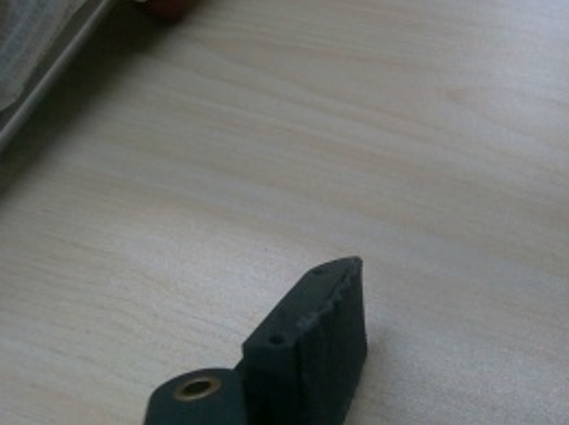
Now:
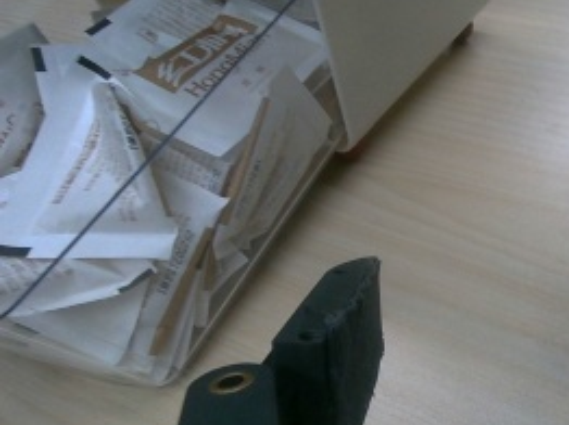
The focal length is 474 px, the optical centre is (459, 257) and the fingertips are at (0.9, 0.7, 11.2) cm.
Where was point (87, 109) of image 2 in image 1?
out of view
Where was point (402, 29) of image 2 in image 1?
out of view
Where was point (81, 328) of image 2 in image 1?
out of view
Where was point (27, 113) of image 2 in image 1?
out of view
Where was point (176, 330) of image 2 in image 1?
out of view
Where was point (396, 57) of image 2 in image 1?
out of view
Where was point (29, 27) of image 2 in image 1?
out of view
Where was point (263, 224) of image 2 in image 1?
[8, 93]
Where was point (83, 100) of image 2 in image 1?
out of view
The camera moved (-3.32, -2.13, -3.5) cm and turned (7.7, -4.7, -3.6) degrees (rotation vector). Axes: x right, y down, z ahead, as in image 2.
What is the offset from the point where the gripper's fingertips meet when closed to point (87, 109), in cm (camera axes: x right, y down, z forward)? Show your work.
Same point in image 1: out of view, so can't triangulate
Depth ≈ 15.0 cm
Right of the camera ≈ -11.9 cm
Down from the camera ≈ -4.8 cm
From the fingertips = (right, down, depth) - fingertips = (-11.9, -4.8, 15.0) - (0.9, 0.7, 11.2) = (-12.8, -5.5, 3.8) cm
Is that point where the fingertips would close? no
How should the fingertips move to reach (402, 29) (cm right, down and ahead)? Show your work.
Same point in image 1: out of view, so can't triangulate
Depth ≈ 20.2 cm
Right of the camera = (x - centre x) · depth / focal length = (402 - 459) · 20.2 / 474 = -2.4 cm
Down from the camera = (y - centre y) · depth / focal length = (29 - 257) · 20.2 / 474 = -9.7 cm
From the fingertips = (right, down, depth) - fingertips = (-2.4, -9.7, 20.2) - (0.9, 0.7, 11.2) = (-3.3, -10.4, 9.0) cm
Is that point where the fingertips would close? no
